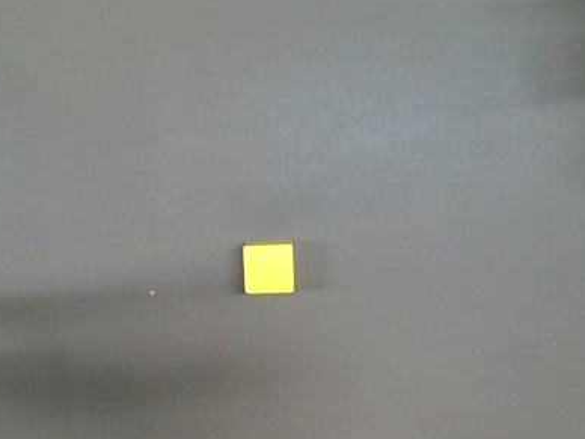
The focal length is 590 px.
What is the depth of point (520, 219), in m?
0.62
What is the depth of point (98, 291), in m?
0.64
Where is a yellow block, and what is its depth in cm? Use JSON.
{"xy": [269, 261], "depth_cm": 58.2}
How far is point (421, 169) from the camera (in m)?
0.61
